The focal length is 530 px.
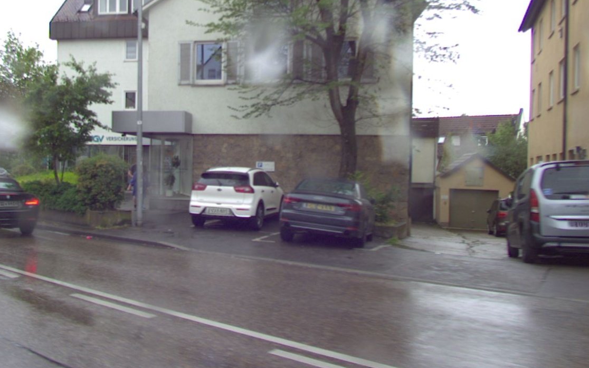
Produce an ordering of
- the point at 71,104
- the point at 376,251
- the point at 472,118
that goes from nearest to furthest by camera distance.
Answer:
the point at 376,251, the point at 71,104, the point at 472,118

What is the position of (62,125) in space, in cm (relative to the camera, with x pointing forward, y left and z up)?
(1405, 655, 160)

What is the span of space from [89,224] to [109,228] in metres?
0.92

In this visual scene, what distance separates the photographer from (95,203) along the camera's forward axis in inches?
538

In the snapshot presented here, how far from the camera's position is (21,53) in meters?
51.4

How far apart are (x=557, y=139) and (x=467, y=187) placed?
377 inches

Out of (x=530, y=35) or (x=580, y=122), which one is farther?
(x=530, y=35)

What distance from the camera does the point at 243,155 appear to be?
57.1 ft

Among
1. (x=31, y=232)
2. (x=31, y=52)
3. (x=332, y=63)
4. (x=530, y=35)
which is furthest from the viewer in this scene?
(x=31, y=52)

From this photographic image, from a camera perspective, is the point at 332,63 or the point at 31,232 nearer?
the point at 31,232

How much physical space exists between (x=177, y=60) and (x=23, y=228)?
8.30 meters

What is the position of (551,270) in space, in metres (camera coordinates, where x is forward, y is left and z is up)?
(9.90, -4.30, -1.42)

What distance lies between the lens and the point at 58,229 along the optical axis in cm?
1296

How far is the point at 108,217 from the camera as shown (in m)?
12.7

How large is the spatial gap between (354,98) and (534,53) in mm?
16664

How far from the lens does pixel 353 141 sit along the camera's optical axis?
15803 mm

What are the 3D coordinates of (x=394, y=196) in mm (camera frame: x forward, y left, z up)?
(16339, -2883, -339)

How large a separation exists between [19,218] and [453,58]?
11911 millimetres

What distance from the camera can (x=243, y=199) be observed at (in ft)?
42.0

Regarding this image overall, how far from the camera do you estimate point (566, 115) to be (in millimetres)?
19193

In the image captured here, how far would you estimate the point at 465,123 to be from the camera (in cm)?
6466

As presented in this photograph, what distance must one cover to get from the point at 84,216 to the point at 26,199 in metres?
2.27

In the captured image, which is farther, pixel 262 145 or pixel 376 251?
pixel 262 145
